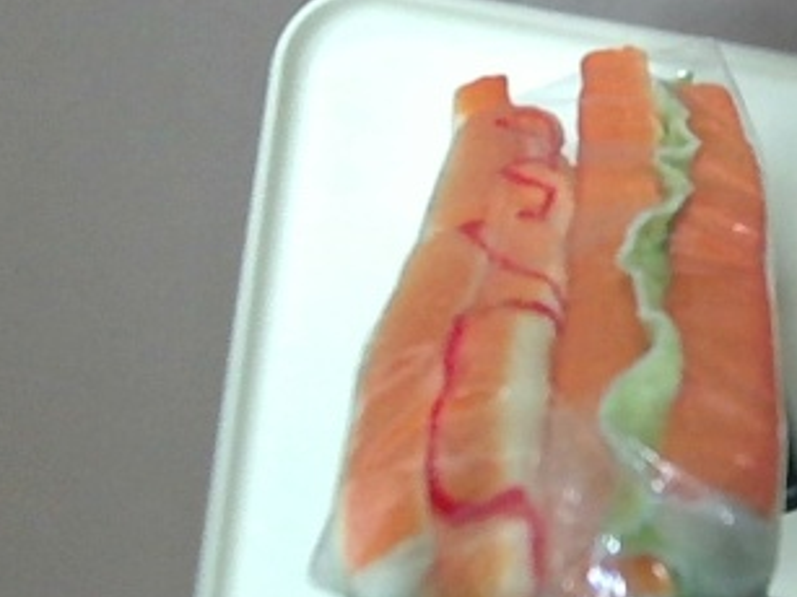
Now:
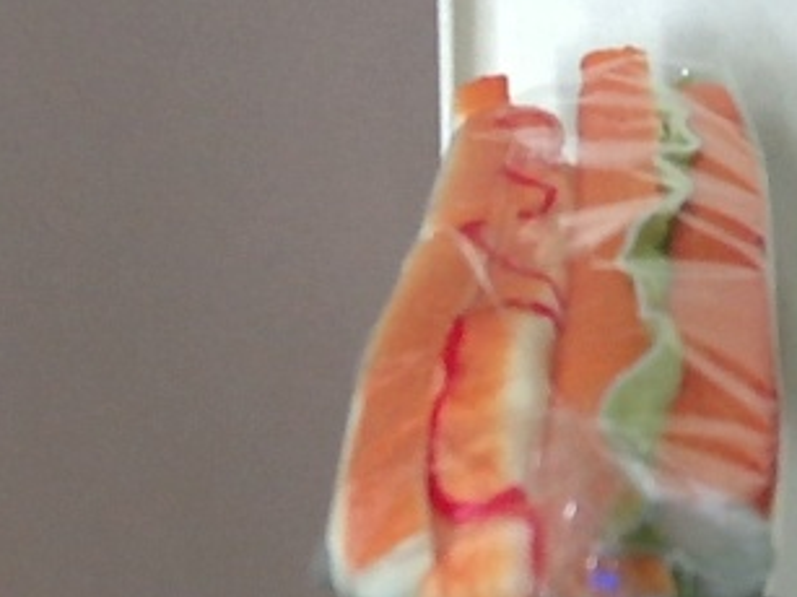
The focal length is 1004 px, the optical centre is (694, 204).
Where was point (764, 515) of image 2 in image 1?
moved
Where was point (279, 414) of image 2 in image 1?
[89, 445]
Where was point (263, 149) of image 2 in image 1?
[113, 258]
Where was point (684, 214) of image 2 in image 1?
moved
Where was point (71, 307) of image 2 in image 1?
out of view
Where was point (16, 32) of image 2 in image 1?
out of view
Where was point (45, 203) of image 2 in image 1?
out of view
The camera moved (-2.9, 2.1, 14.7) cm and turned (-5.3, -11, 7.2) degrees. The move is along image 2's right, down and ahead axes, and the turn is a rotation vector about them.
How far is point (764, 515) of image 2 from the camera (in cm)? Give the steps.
Same point in image 1: it moved, so can't triangulate
Depth ≈ 10.8 cm
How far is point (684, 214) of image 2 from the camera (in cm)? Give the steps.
Same point in image 1: it moved, so can't triangulate
Depth ≈ 13.1 cm
